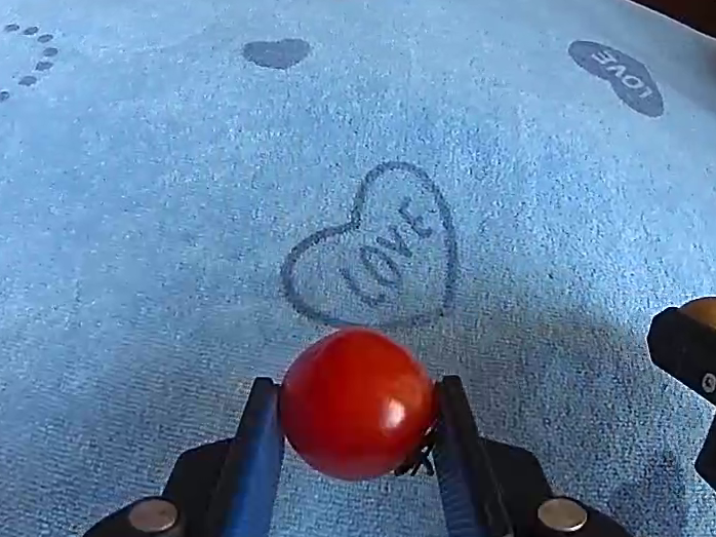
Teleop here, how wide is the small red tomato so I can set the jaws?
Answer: About 1.1 inches.
